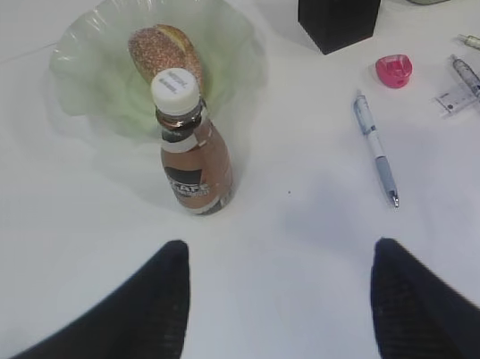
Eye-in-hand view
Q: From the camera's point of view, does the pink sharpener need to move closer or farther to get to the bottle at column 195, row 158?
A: Closer.
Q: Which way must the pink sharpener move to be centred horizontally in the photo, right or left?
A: Left.
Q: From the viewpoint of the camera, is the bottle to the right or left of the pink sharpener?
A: Left.
